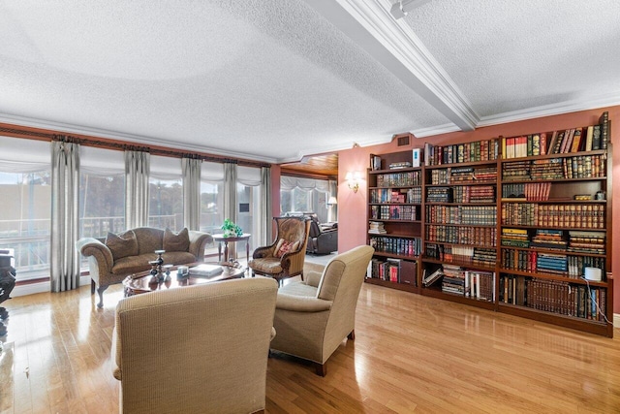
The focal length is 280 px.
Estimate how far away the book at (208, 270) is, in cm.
323.8
